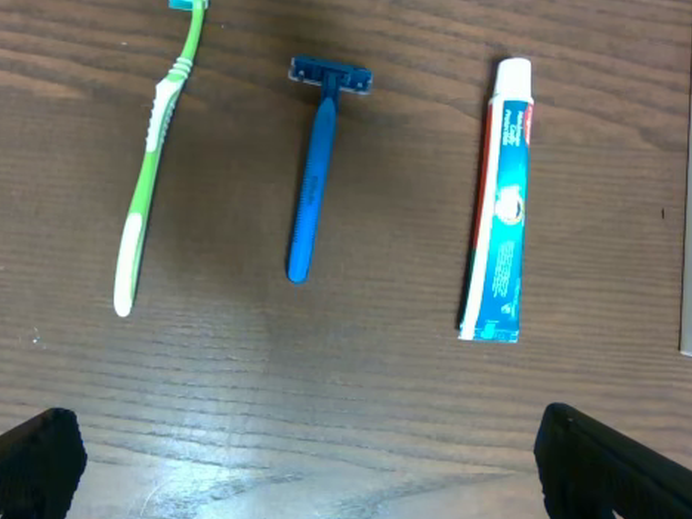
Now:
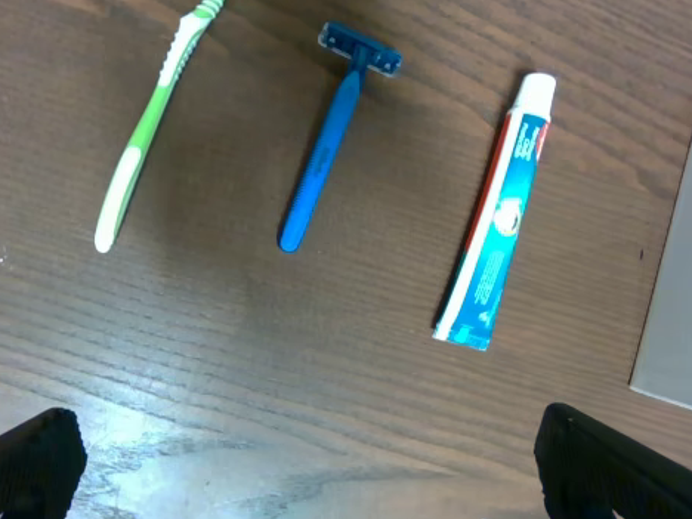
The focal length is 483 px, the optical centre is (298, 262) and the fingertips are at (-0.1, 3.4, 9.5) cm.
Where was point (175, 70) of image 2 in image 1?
[159, 134]
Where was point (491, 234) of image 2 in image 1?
[496, 225]
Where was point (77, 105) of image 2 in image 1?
[78, 185]
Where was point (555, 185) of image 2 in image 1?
[554, 163]
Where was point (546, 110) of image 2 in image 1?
[526, 92]
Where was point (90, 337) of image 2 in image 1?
[128, 398]
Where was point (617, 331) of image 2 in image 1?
[653, 297]
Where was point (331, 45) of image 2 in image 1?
[302, 77]
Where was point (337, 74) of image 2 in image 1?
[313, 103]
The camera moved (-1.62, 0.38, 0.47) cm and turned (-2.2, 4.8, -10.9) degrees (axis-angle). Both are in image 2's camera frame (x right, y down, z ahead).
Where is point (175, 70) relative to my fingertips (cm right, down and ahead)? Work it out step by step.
Match in image 1: (159, 134)
Lens distortion: small
Without the rotation = (159, 134) rotated by (2.2, -4.8, 10.9) degrees = (142, 81)
Parallax in x = 142 - 175 = -33 px
Pixels from centre = 142 - 298 = -156 px
Depth = (focal length * move right - pixels from centre * move ahead) / parallax = (483 * (-1.62) - (-156) * 0.47) / (-33) = (-782.46 - (-73.32)) / (-33) = -709.14 / (-33) = 21.5 cm
Right of the camera = (x - centre x) * depth / focal length = (175 - 298) * 21.5 / 483 = -5.5 cm
Down from the camera = (y - centre y) * depth / focal length = (70 - 262) * 21.5 / 483 = -8.5 cm
From the fingertips = (right, down, depth) - fingertips = (-5.5, -8.5, 21.5) - (-0.1, 3.4, 9.5) = (-5.4, -11.9, 12.0) cm
Is that point where the fingertips would close? no
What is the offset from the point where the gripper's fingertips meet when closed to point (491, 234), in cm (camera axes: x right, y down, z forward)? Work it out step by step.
Match in image 1: (496, 225)
Lens distortion: small
Without the rotation = (496, 225) rotated by (2.2, -4.8, 10.9) degrees = (456, 241)
Parallax in x = 456 - 491 = -35 px
Pixels from centre = 456 - 298 = 158 px
Depth = (focal length * move right - pixels from centre * move ahead) / parallax = (483 * (-1.62) - 158 * 0.47) / (-35) = (-782.46 - 74.26) / (-35) = -856.72 / (-35) = 24.5 cm
Right of the camera = (x - centre x) * depth / focal length = (491 - 298) * 24.5 / 483 = 9.8 cm
Down from the camera = (y - centre y) * depth / focal length = (234 - 262) * 24.5 / 483 = -1.4 cm
From the fingertips = (right, down, depth) - fingertips = (9.8, -1.4, 24.5) - (-0.1, 3.4, 9.5) = (9.9, -4.8, 15.0) cm
Is that point where the fingertips would close? no
